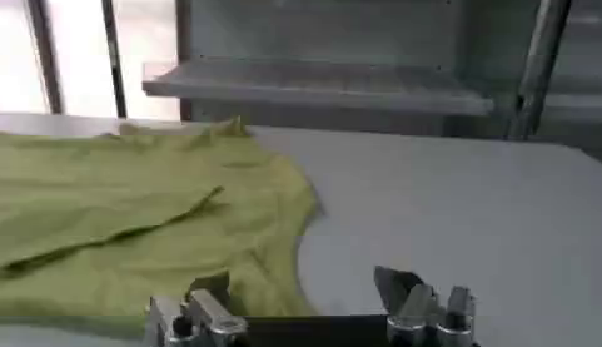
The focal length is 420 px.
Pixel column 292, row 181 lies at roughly 0.383 metres from the camera.
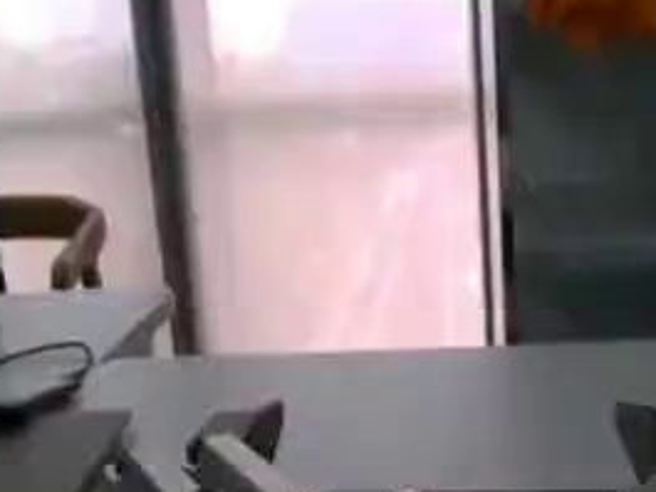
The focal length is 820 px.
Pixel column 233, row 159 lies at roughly 1.812 metres from the camera.
